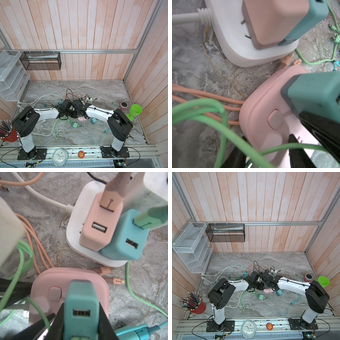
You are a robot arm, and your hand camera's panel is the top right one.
the power button seen at (275, 119) lateral offset relative to the gripper: Right by 0.009 metres.
the power button seen at (275, 119) depth from viewpoint: 0.088 metres.
in-hand camera vertical offset from the tool axis to the power button seen at (275, 119): Up by 0.022 metres.
